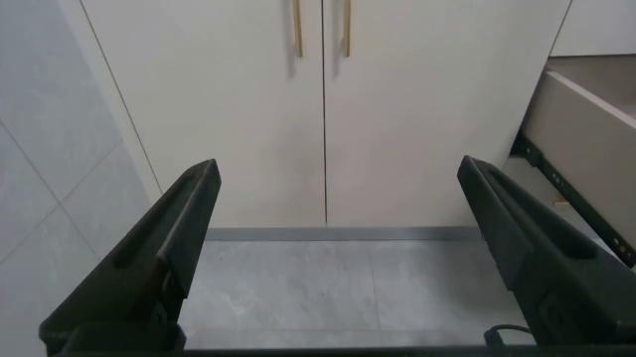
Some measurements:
Question: Depth reading at the grey floor at pixel (297, 297)?
Answer: 0.802 meters.

Question: depth from camera for the spot at pixel (439, 134)
Answer: 0.645 meters.

